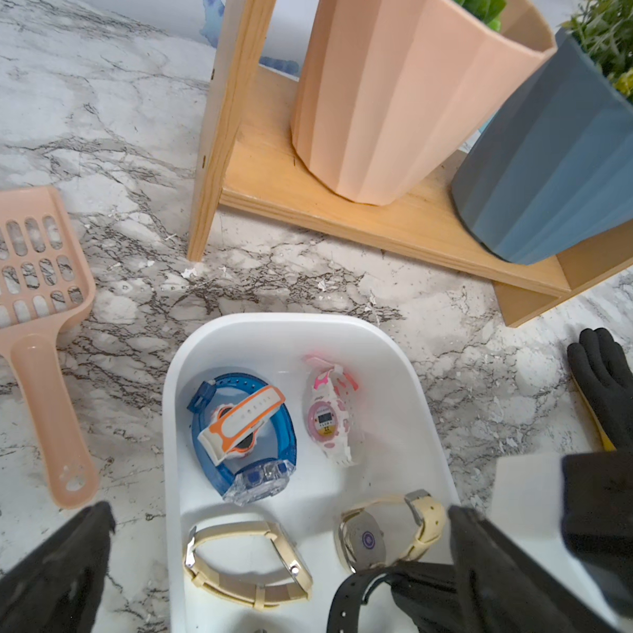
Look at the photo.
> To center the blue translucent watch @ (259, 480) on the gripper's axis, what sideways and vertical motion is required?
The gripper should go 1.0 centimeters left and 7.5 centimeters down.
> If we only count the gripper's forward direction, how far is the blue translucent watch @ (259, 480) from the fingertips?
That'd be 7.8 centimeters.
